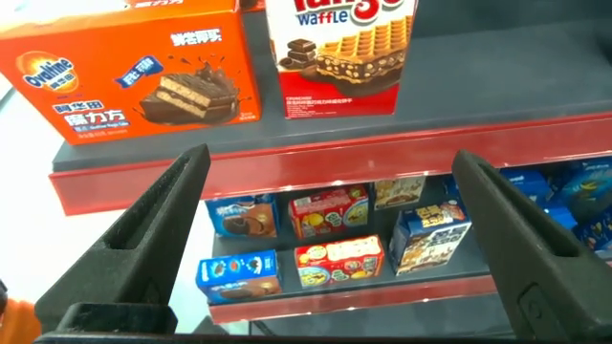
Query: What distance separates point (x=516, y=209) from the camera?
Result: Roughly 9.5 centimeters.
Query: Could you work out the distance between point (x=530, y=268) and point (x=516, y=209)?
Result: Roughly 2.0 centimeters.
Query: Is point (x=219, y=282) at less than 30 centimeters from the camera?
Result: No.
